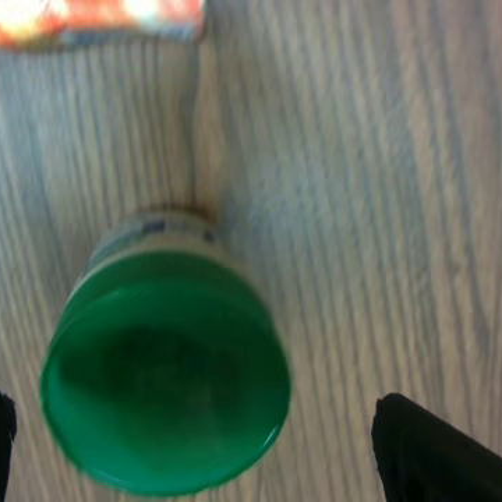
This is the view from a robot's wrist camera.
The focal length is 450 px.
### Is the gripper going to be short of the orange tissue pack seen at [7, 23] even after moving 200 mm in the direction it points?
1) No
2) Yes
1) No

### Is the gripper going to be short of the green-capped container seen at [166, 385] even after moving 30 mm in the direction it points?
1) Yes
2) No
2) No

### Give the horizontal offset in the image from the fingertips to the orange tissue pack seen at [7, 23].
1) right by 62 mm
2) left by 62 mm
2) left by 62 mm

